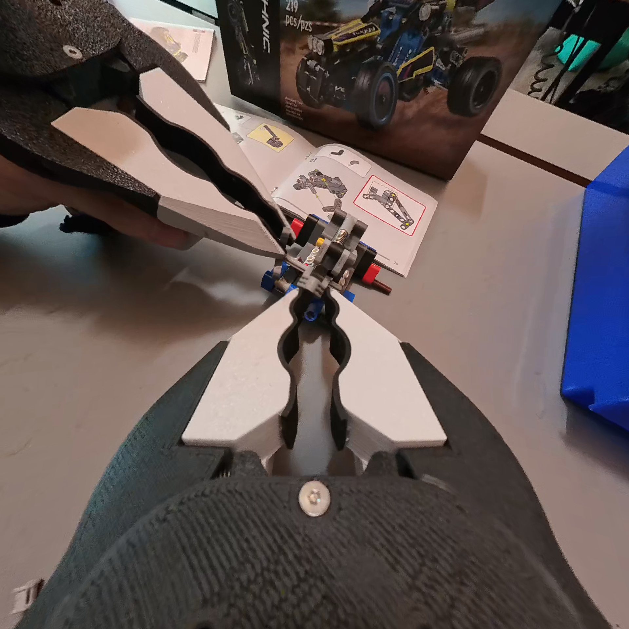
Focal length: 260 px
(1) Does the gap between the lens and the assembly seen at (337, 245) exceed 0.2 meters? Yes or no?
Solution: no
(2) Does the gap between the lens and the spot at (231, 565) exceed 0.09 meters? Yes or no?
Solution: no
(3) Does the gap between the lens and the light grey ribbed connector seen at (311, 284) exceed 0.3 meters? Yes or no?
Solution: no
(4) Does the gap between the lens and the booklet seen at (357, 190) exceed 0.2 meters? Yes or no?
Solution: yes
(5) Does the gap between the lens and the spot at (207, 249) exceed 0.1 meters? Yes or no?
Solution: yes
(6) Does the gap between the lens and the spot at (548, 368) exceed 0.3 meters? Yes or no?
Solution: no
